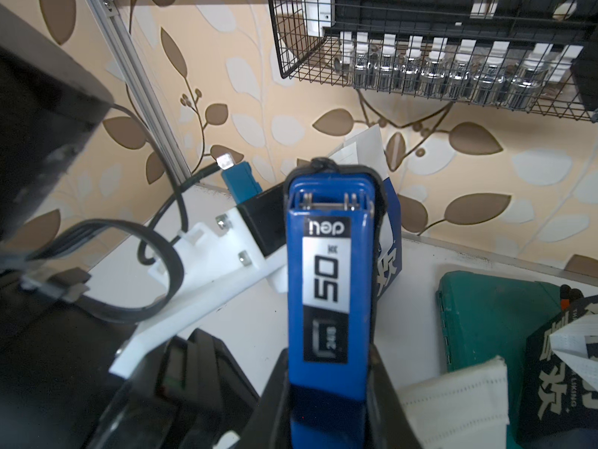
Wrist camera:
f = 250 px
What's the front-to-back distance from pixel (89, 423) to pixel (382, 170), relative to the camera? ~0.277m
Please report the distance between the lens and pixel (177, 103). ~0.633m
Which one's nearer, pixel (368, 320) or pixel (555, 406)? pixel (368, 320)
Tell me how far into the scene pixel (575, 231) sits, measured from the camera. ~0.401m
